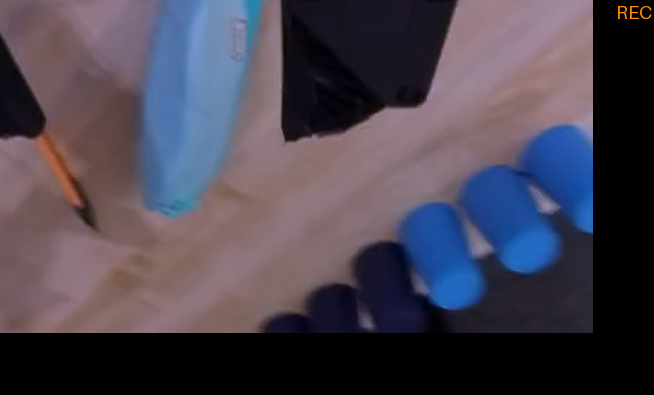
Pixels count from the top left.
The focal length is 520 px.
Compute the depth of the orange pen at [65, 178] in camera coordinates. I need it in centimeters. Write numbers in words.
Fifty-four centimetres.

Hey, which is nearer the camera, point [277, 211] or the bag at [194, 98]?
The bag at [194, 98].

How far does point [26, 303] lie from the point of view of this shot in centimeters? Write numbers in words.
Sixty-five centimetres.

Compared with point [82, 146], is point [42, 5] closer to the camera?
Yes.

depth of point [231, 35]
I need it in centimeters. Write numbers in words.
Forty-two centimetres.

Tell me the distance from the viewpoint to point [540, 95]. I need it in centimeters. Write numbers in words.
Fifty-four centimetres.

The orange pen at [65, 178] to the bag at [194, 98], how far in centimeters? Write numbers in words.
Twenty-two centimetres.

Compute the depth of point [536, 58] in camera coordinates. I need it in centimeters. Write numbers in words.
Fifty-two centimetres.

